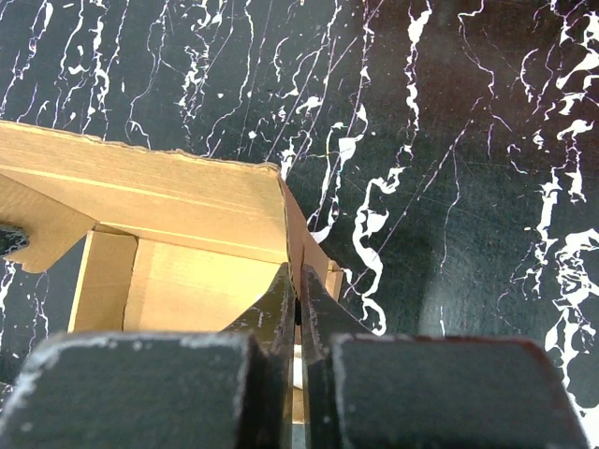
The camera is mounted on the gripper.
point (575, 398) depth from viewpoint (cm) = 23
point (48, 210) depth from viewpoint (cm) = 22
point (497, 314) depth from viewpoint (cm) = 25
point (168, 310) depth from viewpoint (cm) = 30
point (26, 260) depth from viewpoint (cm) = 22
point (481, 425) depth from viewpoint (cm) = 3
